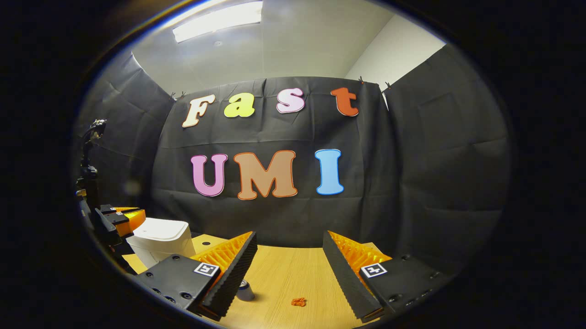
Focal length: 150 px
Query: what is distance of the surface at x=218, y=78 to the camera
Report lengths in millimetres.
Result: 1657 millimetres
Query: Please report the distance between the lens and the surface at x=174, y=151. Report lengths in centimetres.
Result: 93.2 centimetres
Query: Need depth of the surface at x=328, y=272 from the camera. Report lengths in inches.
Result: 19.3 inches
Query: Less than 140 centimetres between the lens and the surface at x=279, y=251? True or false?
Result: True
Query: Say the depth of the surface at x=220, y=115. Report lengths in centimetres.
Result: 100.2 centimetres
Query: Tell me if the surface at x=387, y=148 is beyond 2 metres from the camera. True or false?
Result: False
